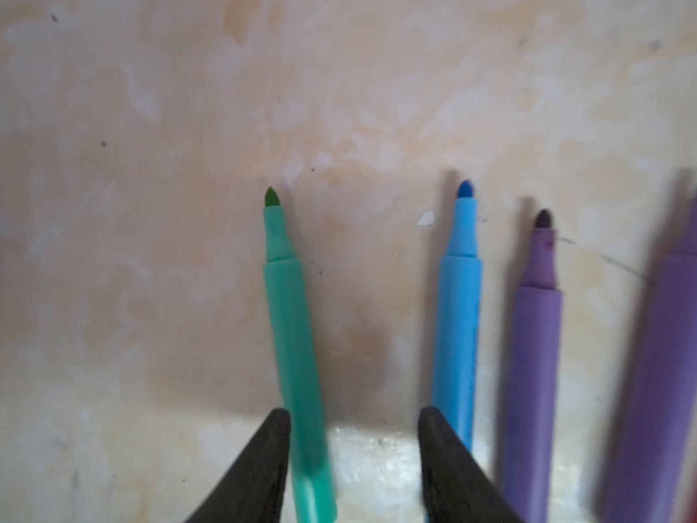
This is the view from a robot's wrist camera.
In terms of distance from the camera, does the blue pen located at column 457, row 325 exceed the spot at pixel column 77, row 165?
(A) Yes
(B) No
(B)
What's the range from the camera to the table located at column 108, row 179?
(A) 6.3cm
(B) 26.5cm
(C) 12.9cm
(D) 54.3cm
(C)
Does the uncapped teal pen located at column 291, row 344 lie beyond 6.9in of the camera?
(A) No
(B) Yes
(A)
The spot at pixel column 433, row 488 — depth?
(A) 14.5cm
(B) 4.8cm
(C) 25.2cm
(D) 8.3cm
(D)
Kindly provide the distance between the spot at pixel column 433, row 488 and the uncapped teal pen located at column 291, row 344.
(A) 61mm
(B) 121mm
(A)
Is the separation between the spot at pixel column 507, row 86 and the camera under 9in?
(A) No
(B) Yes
(B)
